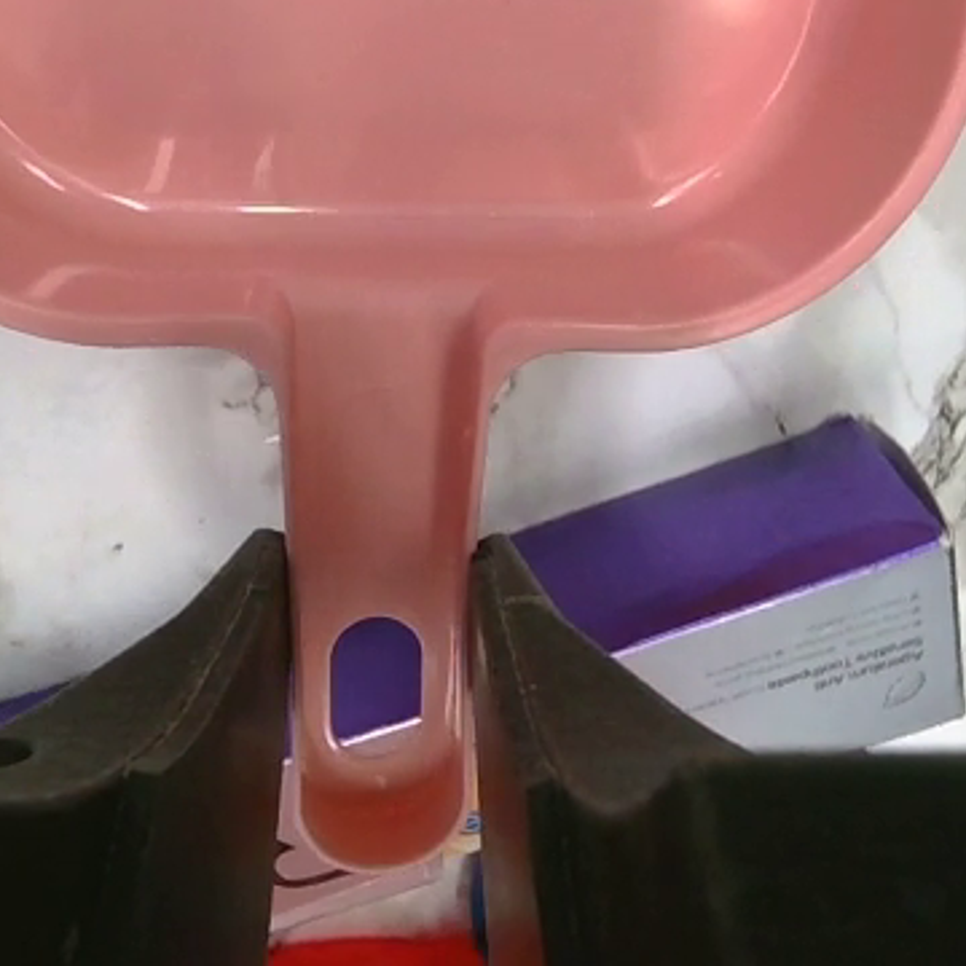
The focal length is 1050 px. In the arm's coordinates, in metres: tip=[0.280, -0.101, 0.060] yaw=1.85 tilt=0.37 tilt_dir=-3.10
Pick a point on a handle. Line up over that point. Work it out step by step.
Handle: pixel (385, 401)
Spot straight below the gripper: (386, 558)
Error right in the image ~ 0.000 m
Error up in the image ~ 0.026 m
Image right, in the arm's axes = (cos(yaw), sin(yaw)) = (cos(1.85), sin(1.85)) = (-0.276, 0.961)
Image up, in the arm's axes = (-sin(yaw), cos(yaw)) = (-0.961, -0.276)
Move = error right * image right + error up * image up = 0.000 * (-0.276, 0.961) + 0.026 * (-0.961, -0.276) = (-0.025, -0.007) m
New position = tip + move = (0.280, -0.101) + (-0.025, -0.007) = (0.255, -0.108) m
Distance to move = sqrt((-0.025)**2 + (-0.007)**2) = 0.026 m
Already lined up (within 0.02 m)? 0.026 >= 0.02, so no
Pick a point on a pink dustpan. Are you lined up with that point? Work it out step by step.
Pink dustpan: pixel (390, 84)
Spot straight below the gripper: (386, 558)
Error right in the image ~ 0.003 m
Error up in the image ~ 0.059 m
Image right, in the arm's axes = (cos(yaw), sin(yaw)) = (cos(1.85), sin(1.85)) = (-0.276, 0.961)
Image up, in the arm's axes = (-sin(yaw), cos(yaw)) = (-0.961, -0.276)
Move = error right * image right + error up * image up = 0.003 * (-0.276, 0.961) + 0.059 * (-0.961, -0.276) = (-0.058, -0.013) m
New position = tip + move = (0.280, -0.101) + (-0.058, -0.013) = (0.222, -0.114) m
Distance to move = sqrt((-0.058)**2 + (-0.013)**2) = 0.059 m
Lined up (within 0.02 m)? 0.059 >= 0.02, so no
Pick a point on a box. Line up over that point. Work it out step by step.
Box: pixel (774, 586)
Spot straight below the gripper: (386, 558)
Error right in the image ~ 0.065 m
Error up in the image ~ -0.021 m
Image right, in the arm's axes = (cos(yaw), sin(yaw)) = (cos(1.85), sin(1.85)) = (-0.276, 0.961)
Image up, in the arm's axes = (-sin(yaw), cos(yaw)) = (-0.961, -0.276)
Move = error right * image right + error up * image up = 0.065 * (-0.276, 0.961) + (-0.021) * (-0.961, -0.276) = (0.002, 0.068) m
New position = tip + move = (0.280, -0.101) + (0.002, 0.068) = (0.282, -0.033) m
Distance to move = sqrt(0.002**2 + 0.068**2) = 0.068 m
Already lined up (within 0.02 m)? 0.068 >= 0.02, so no
